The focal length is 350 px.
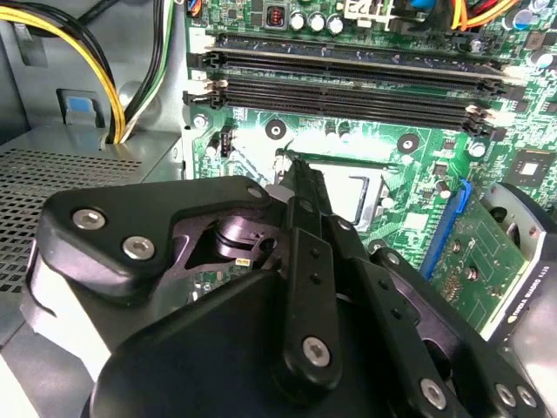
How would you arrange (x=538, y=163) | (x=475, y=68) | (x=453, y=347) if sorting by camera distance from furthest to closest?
(x=538, y=163) → (x=475, y=68) → (x=453, y=347)

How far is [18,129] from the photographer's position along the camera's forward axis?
212 millimetres

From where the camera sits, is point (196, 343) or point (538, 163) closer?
point (196, 343)

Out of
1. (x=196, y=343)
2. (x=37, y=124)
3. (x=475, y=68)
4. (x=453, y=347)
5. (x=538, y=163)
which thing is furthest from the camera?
(x=37, y=124)

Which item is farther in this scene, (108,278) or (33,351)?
(33,351)

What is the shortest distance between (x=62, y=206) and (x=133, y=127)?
154 millimetres

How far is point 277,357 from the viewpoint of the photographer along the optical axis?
0.063m

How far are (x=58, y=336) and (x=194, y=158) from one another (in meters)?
0.147

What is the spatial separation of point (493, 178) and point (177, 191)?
0.617 ft

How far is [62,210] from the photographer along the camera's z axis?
0.069m

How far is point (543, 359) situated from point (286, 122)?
0.246 m

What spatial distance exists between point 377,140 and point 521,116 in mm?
75

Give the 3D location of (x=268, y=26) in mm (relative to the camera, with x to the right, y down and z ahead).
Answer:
(-4, -85, 161)

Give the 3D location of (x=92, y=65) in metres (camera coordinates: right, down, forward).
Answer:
(-0.079, -0.060, 0.146)

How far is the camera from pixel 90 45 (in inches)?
5.62

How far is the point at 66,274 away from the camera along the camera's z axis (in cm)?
6.8

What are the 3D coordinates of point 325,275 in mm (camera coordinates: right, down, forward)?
(12, 17, 86)

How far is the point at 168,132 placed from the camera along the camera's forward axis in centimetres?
21.2

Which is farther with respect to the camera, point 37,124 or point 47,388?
point 37,124

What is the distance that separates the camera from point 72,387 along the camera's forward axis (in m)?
0.121

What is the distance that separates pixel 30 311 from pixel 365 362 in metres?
0.077

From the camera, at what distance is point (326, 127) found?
0.634 feet

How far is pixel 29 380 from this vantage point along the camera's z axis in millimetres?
99
